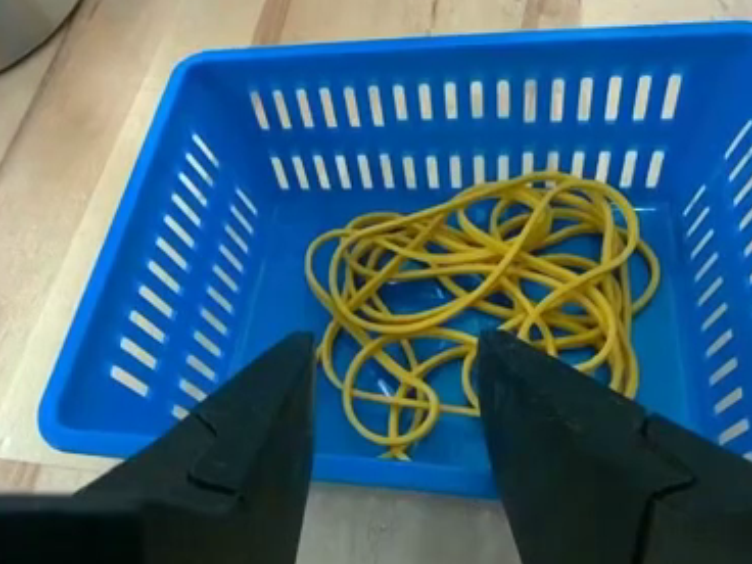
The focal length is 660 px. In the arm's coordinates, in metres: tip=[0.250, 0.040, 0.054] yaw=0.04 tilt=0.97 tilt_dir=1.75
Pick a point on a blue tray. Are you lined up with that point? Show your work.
Blue tray: at (121, 366)
Going straight down, the gripper lands at: (436, 468)
Offset right in the picture ≈ -0.067 m
Offset up in the picture ≈ 0.016 m
Picture right, in the arm's axes = (cos(yaw), sin(yaw)) = (cos(0.04), sin(0.04)) = (0.999, 0.040)
Picture up, in the arm's axes = (-sin(yaw), cos(yaw)) = (-0.040, 0.999)
Move = offset right * picture right + offset up * picture up = -0.067 * (0.999, 0.040) + 0.016 * (-0.040, 0.999) = (-0.068, 0.013) m
New position = tip + move = (0.250, 0.040) + (-0.068, 0.013) = (0.182, 0.053) m
Length of the move = sqrt((-0.068)^2 + 0.013^2) = 0.069 m
Lined up (within 0.02 m)? 0.069 >= 0.02, so no
